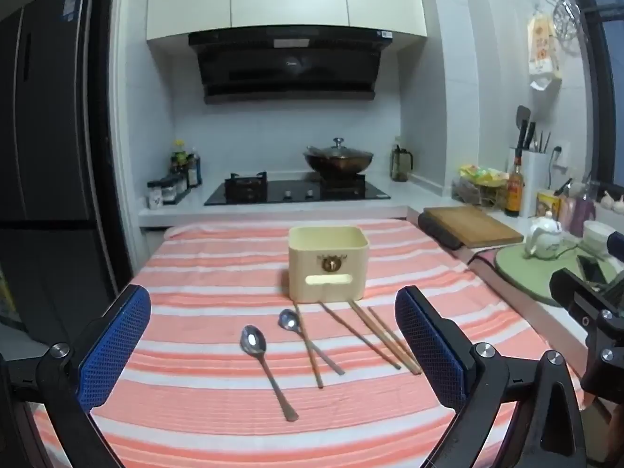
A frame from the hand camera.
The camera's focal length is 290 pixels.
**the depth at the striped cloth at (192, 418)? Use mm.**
297 mm

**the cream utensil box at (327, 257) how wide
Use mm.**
155 mm

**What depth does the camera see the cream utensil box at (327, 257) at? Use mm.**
535 mm

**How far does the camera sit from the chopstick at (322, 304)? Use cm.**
55.7 cm

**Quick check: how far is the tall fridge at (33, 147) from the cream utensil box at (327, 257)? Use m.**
1.215 m

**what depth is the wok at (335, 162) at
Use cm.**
115.3 cm

